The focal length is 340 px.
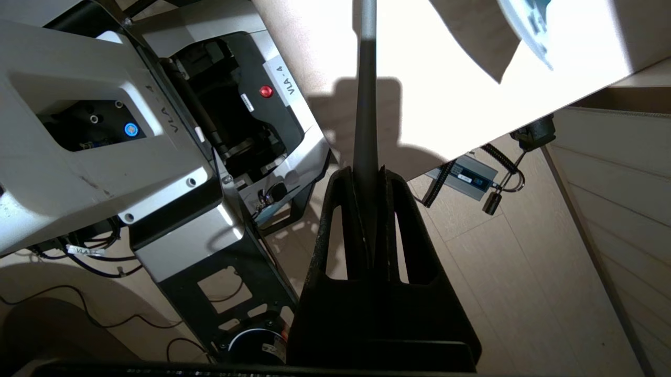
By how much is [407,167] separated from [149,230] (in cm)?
35.1

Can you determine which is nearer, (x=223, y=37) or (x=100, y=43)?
(x=100, y=43)

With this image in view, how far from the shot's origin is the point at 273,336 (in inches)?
17.28

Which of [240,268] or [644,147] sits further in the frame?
[644,147]

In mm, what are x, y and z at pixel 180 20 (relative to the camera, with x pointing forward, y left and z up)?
(713, 333, 355)

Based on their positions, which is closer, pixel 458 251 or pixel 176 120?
pixel 176 120

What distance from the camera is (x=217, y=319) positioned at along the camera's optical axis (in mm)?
469

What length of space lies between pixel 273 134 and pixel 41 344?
1362mm

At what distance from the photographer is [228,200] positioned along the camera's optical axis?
0.433 meters

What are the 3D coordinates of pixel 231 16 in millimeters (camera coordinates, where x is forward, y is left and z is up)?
(702, 219, 356)

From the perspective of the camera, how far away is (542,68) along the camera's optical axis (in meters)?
0.232

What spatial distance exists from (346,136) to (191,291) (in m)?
0.335

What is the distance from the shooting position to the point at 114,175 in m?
0.266

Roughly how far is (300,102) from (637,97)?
2.016 feet

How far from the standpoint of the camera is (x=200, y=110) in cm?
52.2

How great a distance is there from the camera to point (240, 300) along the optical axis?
1.515ft

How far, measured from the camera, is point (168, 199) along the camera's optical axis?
0.423m
